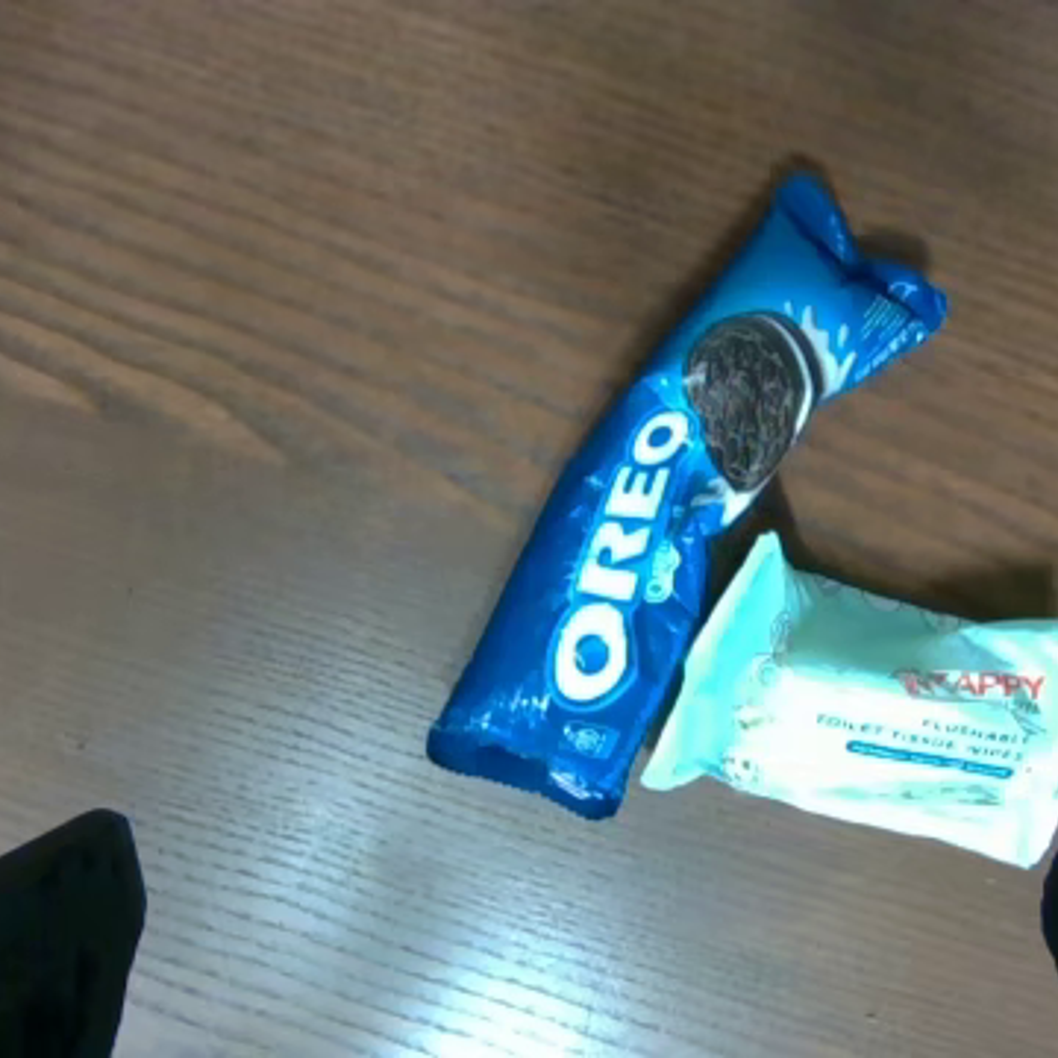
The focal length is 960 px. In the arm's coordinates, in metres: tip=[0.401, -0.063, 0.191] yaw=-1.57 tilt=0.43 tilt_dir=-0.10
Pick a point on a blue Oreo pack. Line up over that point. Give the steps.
Blue Oreo pack: at (812, 310)
Spot straight below the gripper: (558, 632)
Error right in the picture: about 0.068 m
Error up in the picture: about 0.090 m
Picture right, in the arm's axes = (cos(yaw), sin(yaw)) = (cos(-1.57), sin(-1.57)) = (0.001, -1.000)
Picture up, in the arm's axes = (-sin(yaw), cos(yaw)) = (1.000, 0.001)
Move = error right * picture right + error up * picture up = 0.068 * (0.001, -1.000) + 0.090 * (1.000, 0.001) = (0.090, -0.068) m
New position = tip + move = (0.401, -0.063) + (0.090, -0.068) = (0.491, -0.131) m
Length of the move = sqrt(0.090^2 + (-0.068)^2) = 0.113 m
Lined up already (within 0.02 m)? 0.113 >= 0.02, so no
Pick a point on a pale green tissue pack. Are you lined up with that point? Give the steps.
Pale green tissue pack: at (886, 715)
Spot straight below the gripper: (558, 632)
Error right in the picture: about 0.090 m
Error up in the picture: about -0.021 m
Picture right, in the arm's axes = (cos(yaw), sin(yaw)) = (cos(-1.57), sin(-1.57)) = (0.001, -1.000)
Picture up, in the arm's axes = (-sin(yaw), cos(yaw)) = (1.000, 0.001)
Move = error right * picture right + error up * picture up = 0.090 * (0.001, -1.000) + (-0.021) * (1.000, 0.001) = (-0.021, -0.090) m
New position = tip + move = (0.401, -0.063) + (-0.021, -0.090) = (0.380, -0.153) m
Length of the move = sqrt((-0.021)^2 + (-0.090)^2) = 0.092 m
Lined up (within 0.02 m)? 0.092 >= 0.02, so no
